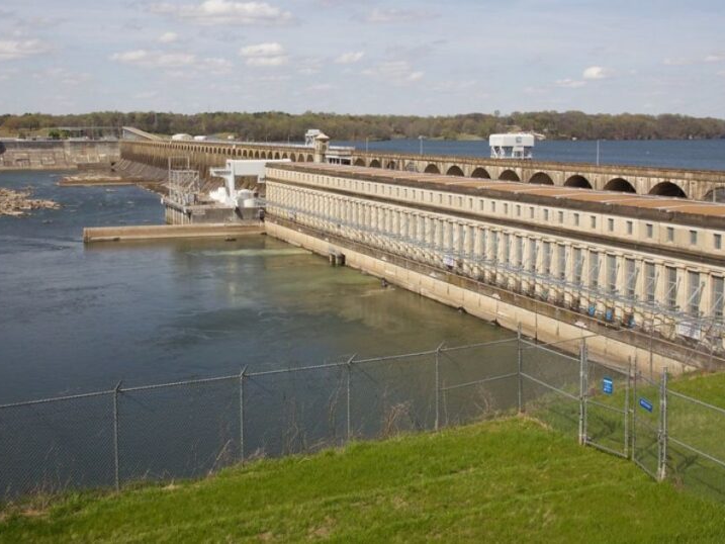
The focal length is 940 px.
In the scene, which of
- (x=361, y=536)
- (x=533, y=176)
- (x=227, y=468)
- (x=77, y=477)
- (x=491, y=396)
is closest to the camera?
(x=361, y=536)

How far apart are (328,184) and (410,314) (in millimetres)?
24246

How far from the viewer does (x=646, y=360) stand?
28448mm

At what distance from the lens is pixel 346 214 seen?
58.1 metres

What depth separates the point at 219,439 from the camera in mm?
20005

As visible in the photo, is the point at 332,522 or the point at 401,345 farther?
the point at 401,345

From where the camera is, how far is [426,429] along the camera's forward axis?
18.6 meters

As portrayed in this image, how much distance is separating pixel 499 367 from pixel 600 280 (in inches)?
258

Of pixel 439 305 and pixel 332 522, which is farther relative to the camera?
pixel 439 305

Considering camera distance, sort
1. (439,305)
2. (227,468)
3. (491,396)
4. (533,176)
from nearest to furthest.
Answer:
(227,468), (491,396), (439,305), (533,176)

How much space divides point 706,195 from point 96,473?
36579 mm

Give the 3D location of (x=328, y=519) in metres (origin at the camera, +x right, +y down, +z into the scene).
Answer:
(-0.45, 3.23, 12.20)

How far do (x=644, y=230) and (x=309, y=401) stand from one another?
555 inches

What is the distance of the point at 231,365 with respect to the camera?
28.9m

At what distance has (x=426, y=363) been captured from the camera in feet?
94.3

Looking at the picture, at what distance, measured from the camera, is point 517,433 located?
15731 millimetres

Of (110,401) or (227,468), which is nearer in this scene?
(227,468)

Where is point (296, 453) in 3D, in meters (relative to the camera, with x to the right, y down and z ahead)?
(-1.18, 3.26, 16.74)

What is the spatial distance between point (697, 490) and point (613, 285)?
20.7 m

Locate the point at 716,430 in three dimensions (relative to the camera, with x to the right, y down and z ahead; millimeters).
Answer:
(5263, 2358, 14232)

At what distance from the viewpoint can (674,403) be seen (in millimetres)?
15895

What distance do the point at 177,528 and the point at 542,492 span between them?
4.96 metres

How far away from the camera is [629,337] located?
29.4 m
